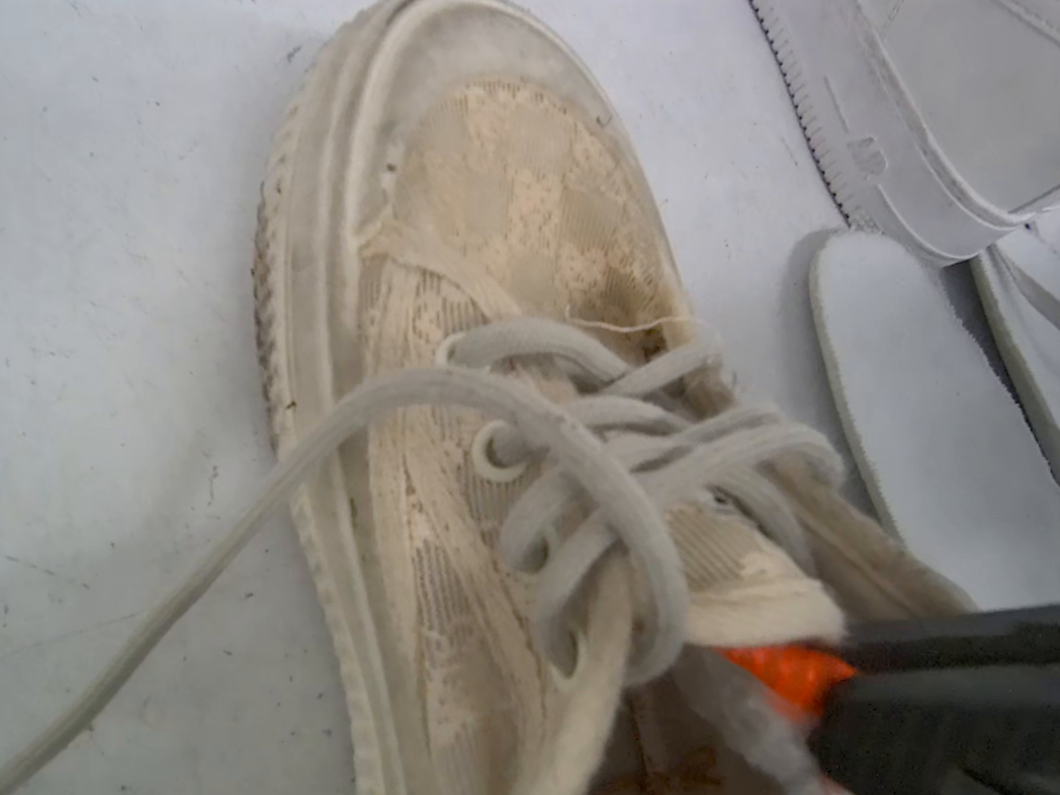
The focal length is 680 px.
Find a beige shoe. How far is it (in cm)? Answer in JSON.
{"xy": [460, 243], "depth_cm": 13.8}
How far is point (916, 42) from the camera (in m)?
0.237
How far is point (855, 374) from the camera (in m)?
0.233
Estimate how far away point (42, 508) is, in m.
0.126
